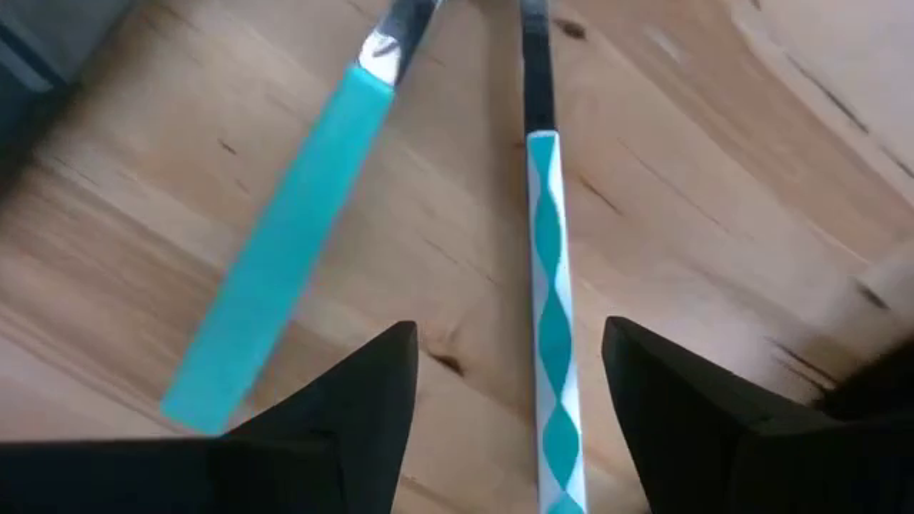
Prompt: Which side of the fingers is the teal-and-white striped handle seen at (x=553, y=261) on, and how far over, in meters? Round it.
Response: 0.01 m to the right or so.

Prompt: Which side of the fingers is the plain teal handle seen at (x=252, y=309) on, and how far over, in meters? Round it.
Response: 0.06 m to the left or so.

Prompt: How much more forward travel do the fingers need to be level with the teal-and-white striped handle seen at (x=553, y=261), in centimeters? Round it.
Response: 1 cm forward.

